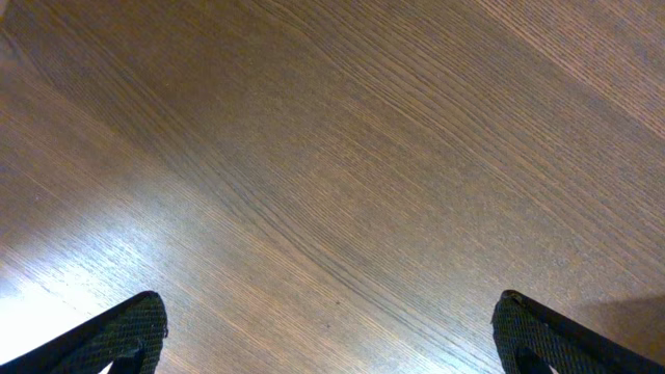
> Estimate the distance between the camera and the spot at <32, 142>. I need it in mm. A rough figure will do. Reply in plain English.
Roughly 339 millimeters.
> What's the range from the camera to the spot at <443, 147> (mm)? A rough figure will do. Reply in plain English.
Maybe 297 millimeters.
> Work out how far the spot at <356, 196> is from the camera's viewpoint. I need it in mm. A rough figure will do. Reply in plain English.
The spot at <356, 196> sits about 311 millimeters away.
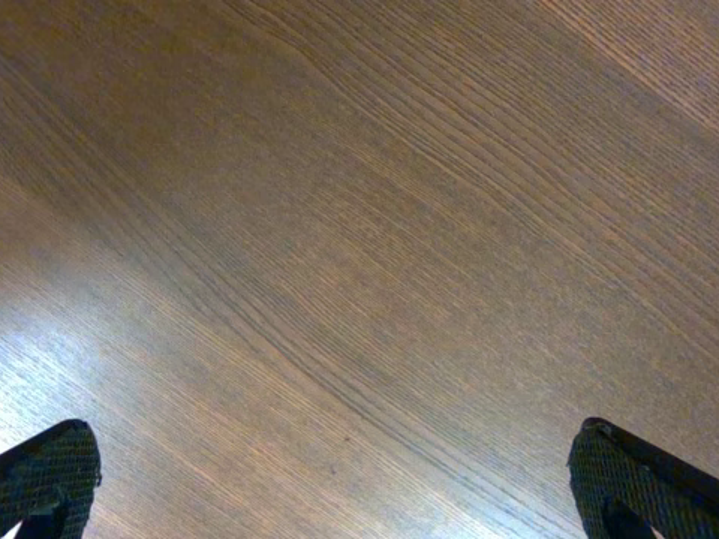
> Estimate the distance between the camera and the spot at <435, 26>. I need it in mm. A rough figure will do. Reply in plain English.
Roughly 288 millimeters.
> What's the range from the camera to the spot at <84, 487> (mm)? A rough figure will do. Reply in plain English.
Maybe 89 millimeters.
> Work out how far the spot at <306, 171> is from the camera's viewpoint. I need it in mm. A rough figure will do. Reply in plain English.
The spot at <306, 171> sits about 305 millimeters away.
